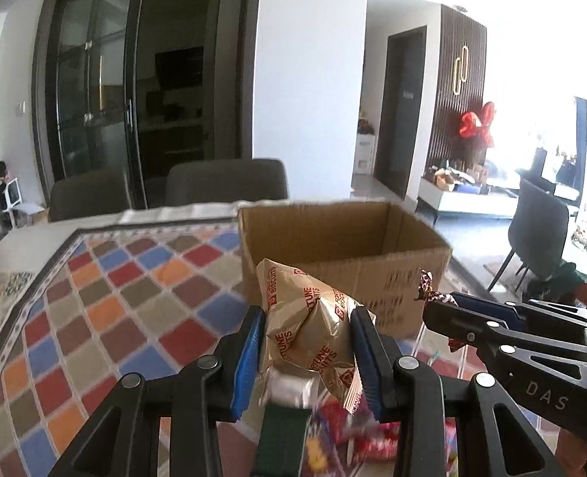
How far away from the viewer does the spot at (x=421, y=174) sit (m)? ~2.47m
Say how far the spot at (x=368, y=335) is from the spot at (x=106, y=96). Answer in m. ~1.83m
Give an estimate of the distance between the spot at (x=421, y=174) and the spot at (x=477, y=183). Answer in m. ~0.62m
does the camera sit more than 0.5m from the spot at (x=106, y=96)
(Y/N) Y
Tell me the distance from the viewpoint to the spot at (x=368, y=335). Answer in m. ~0.09m
